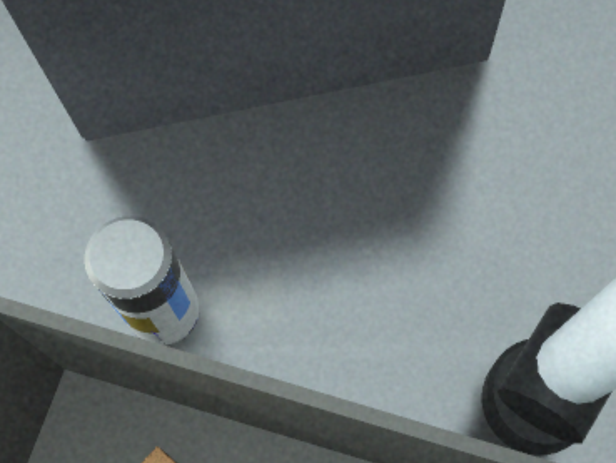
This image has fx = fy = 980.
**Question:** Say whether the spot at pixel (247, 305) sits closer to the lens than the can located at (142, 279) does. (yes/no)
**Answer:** no

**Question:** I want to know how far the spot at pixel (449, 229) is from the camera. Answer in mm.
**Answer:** 744 mm

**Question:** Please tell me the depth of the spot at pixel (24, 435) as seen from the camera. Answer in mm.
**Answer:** 671 mm

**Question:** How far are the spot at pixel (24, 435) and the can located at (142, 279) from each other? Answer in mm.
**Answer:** 161 mm

